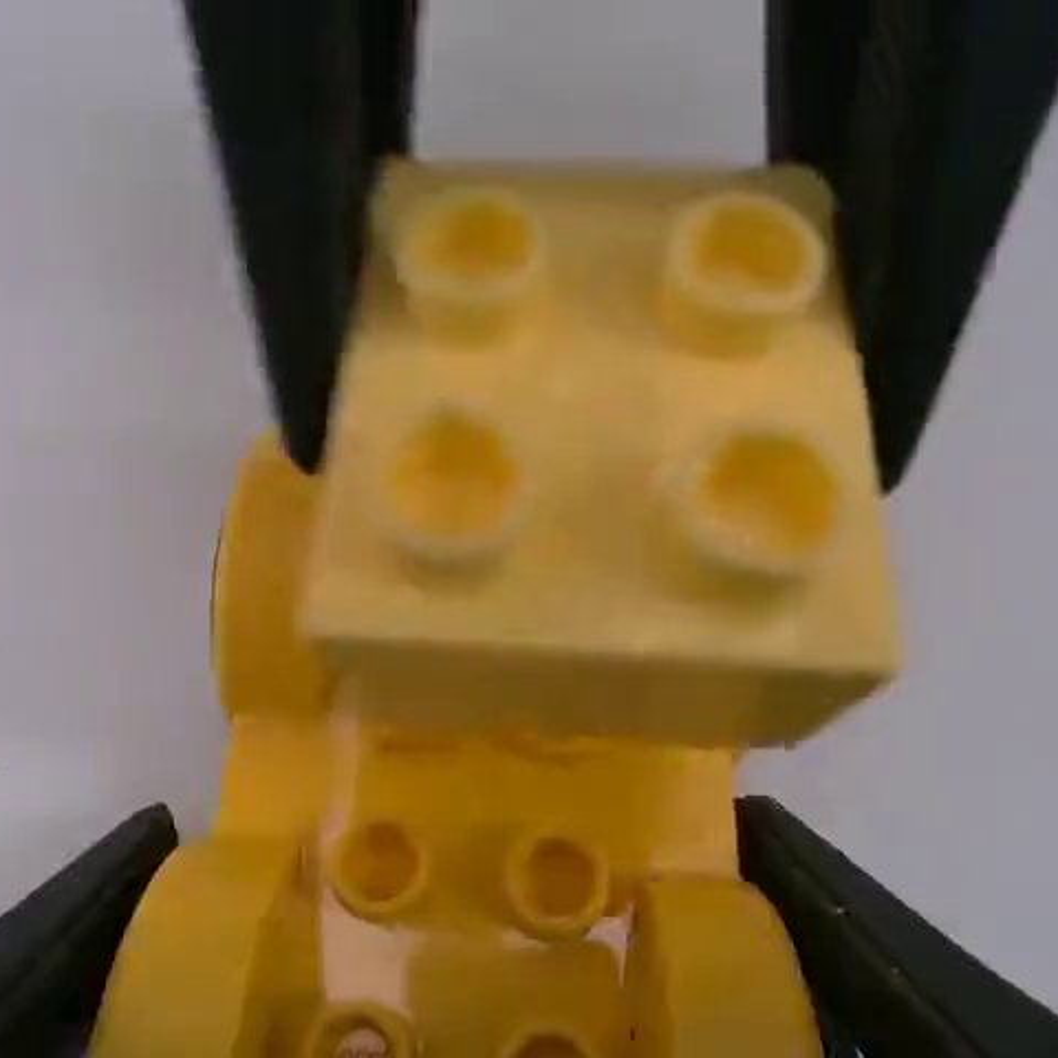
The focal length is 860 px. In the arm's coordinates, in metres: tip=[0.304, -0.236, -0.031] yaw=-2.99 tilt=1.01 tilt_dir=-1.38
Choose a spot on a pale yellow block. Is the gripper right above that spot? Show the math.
Pale yellow block: at (598, 417)
Spot straight below the gripper: (455, 849)
Offset right in the picture ≈ 0.012 m
Offset up in the picture ≈ 0.012 m
Picture right, in the arm's axes = (cos(yaw), sin(yaw)) = (cos(-2.99), sin(-2.99)) = (-0.989, -0.151)
Picture up, in the arm's axes = (-sin(yaw), cos(yaw)) = (0.151, -0.989)
Move = offset right × picture right + offset up × picture up = 0.012 × (-0.989, -0.151) + 0.012 × (0.151, -0.989) = (-0.010, -0.014) m
New position = tip + move = (0.304, -0.236) + (-0.010, -0.014) = (0.294, -0.250) m
Length of the move = √((-0.010)² + (-0.014)²) = 0.017 m
Lined up (within 0.02 m)? 0.017 < 0.02, so yes
